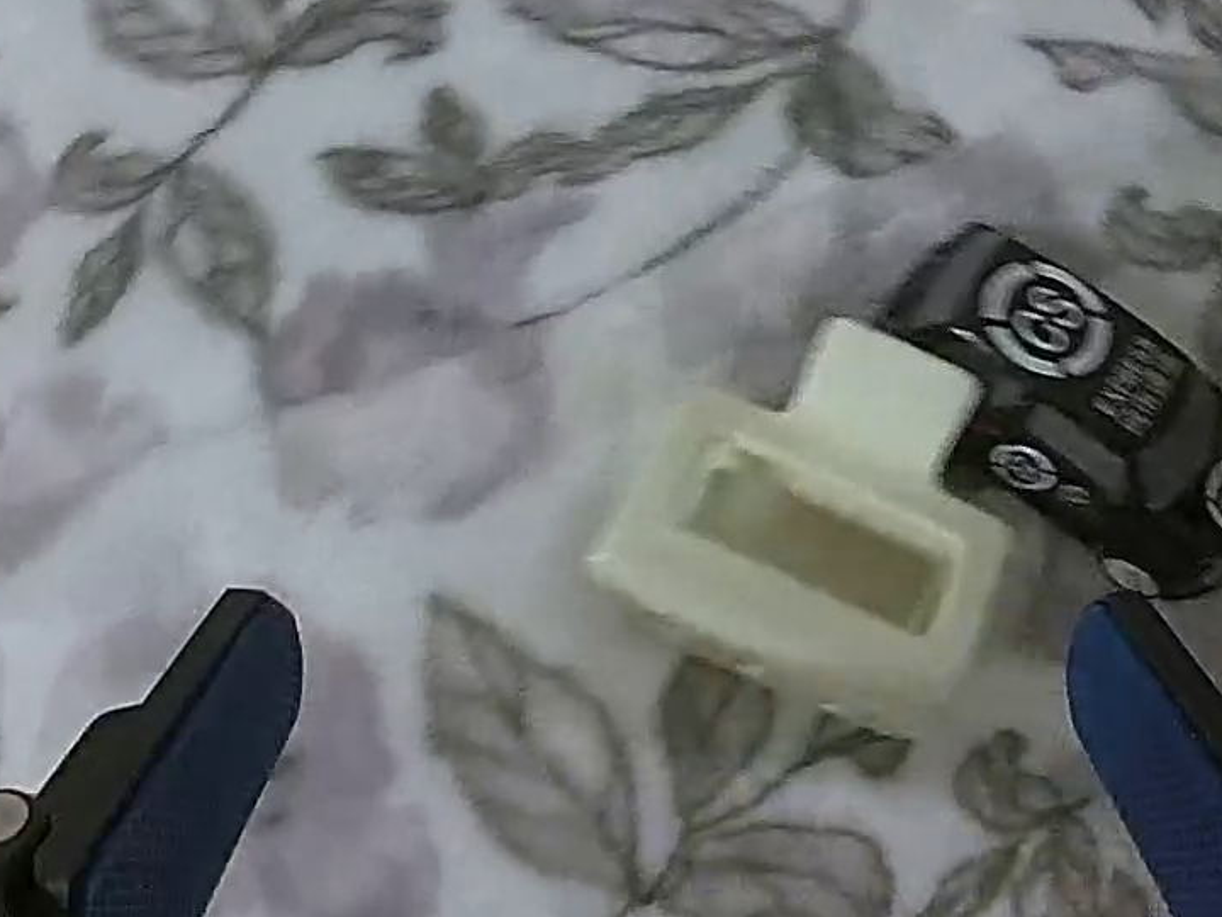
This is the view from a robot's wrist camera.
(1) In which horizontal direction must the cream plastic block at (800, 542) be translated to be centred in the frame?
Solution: Left
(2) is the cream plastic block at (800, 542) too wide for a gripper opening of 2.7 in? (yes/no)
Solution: No
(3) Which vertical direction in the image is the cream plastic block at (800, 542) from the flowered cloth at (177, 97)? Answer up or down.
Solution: Down
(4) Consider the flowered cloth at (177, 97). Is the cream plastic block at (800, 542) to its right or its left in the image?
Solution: Right
